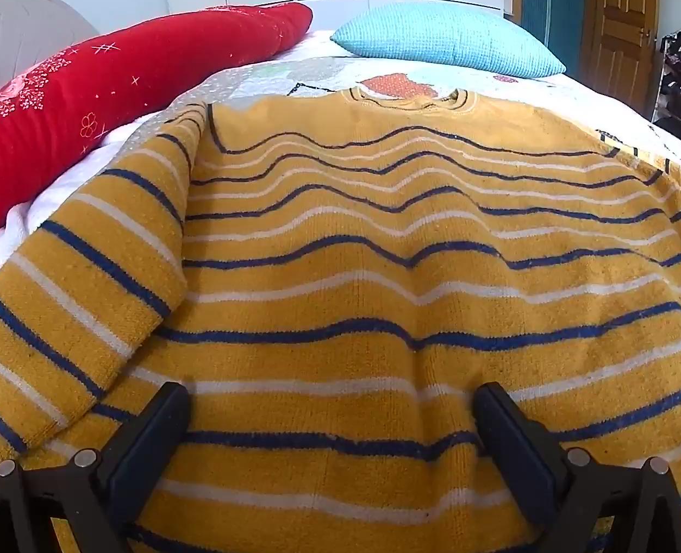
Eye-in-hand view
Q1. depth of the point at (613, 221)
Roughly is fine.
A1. 15cm

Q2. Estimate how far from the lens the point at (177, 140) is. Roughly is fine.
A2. 17cm

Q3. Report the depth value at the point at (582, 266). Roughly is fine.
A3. 13cm

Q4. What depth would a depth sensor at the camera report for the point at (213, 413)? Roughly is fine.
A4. 9cm

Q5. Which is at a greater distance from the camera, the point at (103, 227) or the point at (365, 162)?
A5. the point at (365, 162)

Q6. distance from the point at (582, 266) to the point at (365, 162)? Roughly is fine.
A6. 14cm

